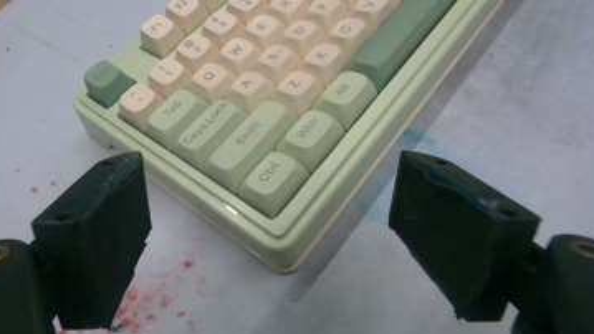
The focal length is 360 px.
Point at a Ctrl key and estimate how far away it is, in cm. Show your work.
Position in the image: (278, 176)
Endpoints: (253, 206), (293, 159)
Size in the image = √((293 − 253)² + (206 − 159)²) = 62 px
Actual size ≈ 2.2 cm
Depth = focal length × actual size / size in the image = 360 × 2.2 / 62 = 12.8 cm
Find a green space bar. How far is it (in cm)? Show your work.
Position in the image: (379, 60)
Endpoints: (386, 21), (416, 47)
Size in the image = √((416 − 386)² + (47 − 21)²) = 40 px
Actual size ≈ 1.7 cm
Depth = focal length × actual size / size in the image = 360 × 1.7 / 40 = 15.3 cm
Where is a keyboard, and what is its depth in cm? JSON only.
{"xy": [262, 95], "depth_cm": 15.3}
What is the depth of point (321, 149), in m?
0.135
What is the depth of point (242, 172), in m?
0.136
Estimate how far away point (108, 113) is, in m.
0.171
